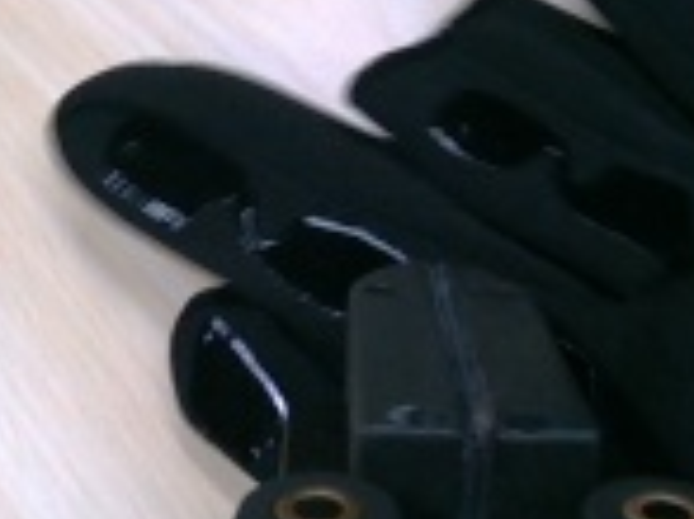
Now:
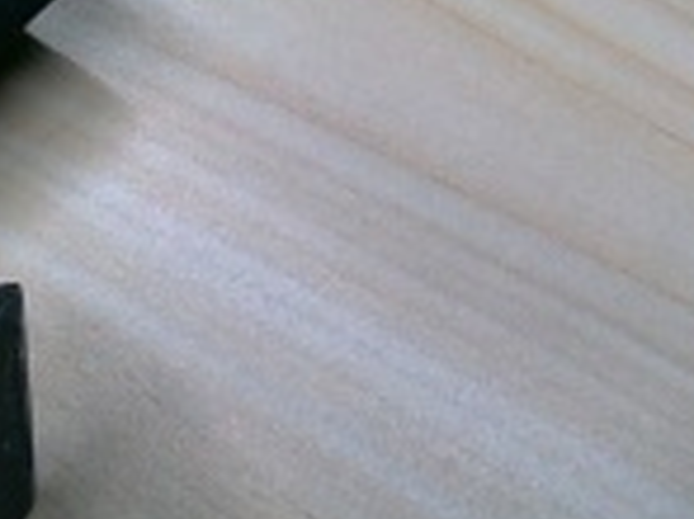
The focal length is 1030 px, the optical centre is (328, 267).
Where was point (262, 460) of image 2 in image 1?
out of view
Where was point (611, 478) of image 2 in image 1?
out of view
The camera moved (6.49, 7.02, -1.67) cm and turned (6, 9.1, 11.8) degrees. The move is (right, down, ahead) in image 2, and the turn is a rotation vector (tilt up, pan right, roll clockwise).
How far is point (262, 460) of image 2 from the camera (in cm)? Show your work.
Match in image 1: out of view, so can't triangulate
Depth ≈ 10.6 cm
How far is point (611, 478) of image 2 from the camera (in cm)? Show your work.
Match in image 1: out of view, so can't triangulate
Depth ≈ 10.5 cm
